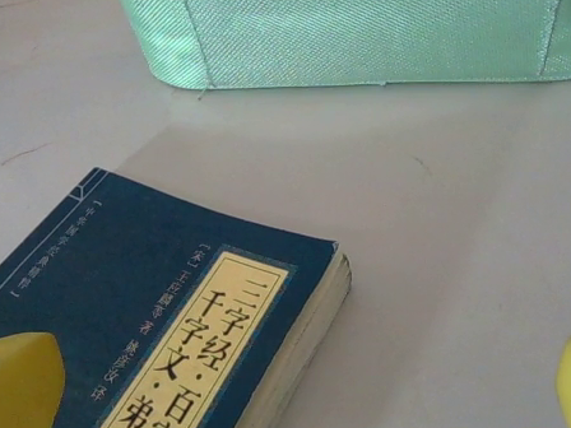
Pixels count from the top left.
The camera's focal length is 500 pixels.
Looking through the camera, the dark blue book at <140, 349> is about 16.5 cm away.
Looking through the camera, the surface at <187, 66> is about 24.6 cm away.
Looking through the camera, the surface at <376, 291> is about 17.7 cm away.
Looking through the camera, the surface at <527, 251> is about 17.6 cm away.
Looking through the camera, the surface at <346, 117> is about 23.1 cm away.
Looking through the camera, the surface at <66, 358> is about 17.0 cm away.
